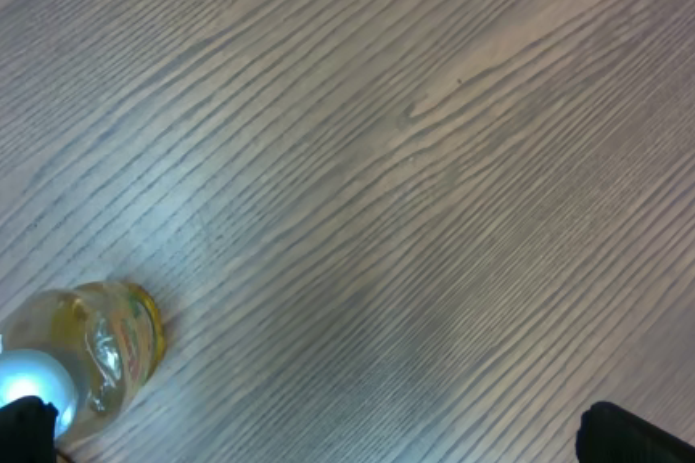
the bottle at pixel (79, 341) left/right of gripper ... Left.
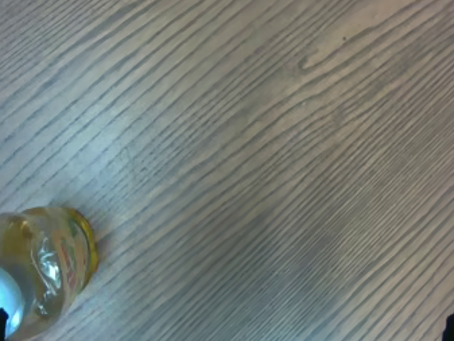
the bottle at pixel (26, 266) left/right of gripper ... Left.
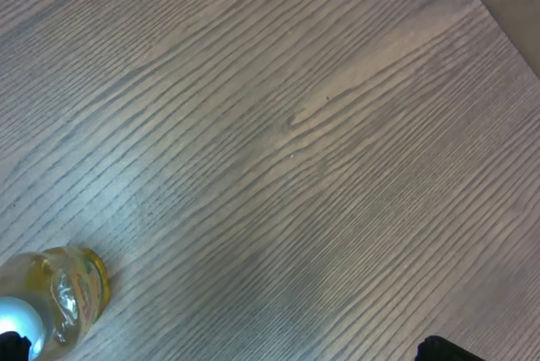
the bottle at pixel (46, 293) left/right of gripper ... Left.
